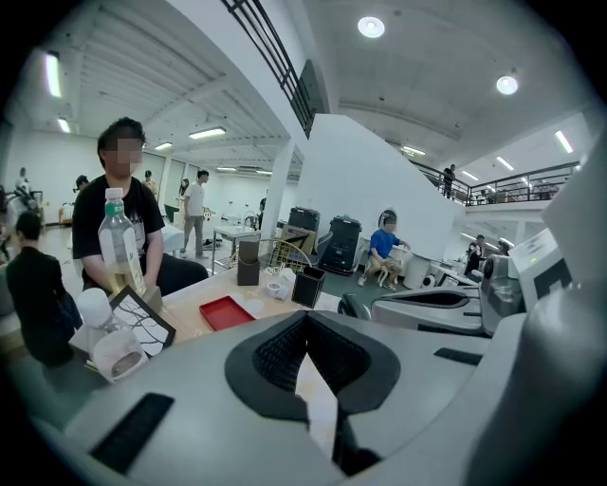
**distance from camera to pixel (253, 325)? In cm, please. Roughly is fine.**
It's 8 cm away.

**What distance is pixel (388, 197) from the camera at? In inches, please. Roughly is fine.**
I'd say 114 in.

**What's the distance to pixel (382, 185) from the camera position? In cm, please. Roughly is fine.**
The camera is 289 cm from pixel (382, 185).

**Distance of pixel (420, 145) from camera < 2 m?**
no

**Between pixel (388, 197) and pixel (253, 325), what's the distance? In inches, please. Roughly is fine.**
About 141 in, straight-line.

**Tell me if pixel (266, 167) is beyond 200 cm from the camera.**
yes

